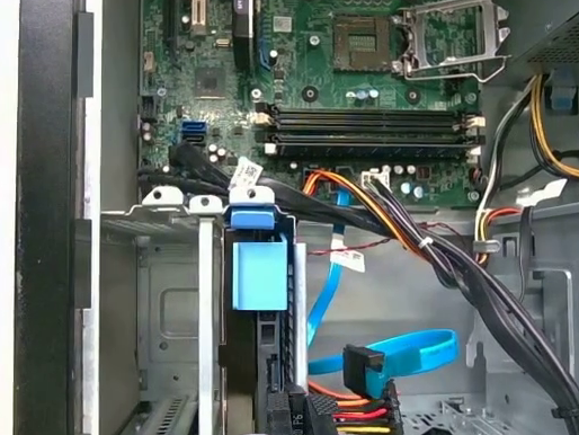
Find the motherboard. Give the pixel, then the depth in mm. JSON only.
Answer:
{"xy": [363, 69], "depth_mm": 329}

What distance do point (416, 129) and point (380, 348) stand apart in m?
0.171

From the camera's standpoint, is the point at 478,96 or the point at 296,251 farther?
the point at 478,96

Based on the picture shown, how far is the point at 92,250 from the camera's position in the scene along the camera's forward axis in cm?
15.7

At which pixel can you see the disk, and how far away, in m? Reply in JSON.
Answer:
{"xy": [264, 307], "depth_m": 0.170}

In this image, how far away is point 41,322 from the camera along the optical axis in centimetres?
14.6

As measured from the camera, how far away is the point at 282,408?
0.145m

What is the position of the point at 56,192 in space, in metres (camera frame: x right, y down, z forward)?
(-0.080, -0.009, 0.151)

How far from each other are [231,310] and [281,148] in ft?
0.498

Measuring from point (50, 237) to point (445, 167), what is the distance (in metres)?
0.269

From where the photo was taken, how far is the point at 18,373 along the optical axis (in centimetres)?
14.4

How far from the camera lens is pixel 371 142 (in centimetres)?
30.7

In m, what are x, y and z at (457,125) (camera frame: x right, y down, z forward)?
(0.119, -0.065, 0.324)

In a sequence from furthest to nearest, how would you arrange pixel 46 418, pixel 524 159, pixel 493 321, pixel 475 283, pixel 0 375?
pixel 524 159 → pixel 0 375 → pixel 475 283 → pixel 493 321 → pixel 46 418

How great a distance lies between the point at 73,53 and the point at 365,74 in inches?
8.76

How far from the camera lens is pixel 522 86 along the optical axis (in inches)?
13.60

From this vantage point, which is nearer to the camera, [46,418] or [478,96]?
[46,418]

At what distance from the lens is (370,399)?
0.601 ft

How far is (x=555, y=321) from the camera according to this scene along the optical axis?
312 mm
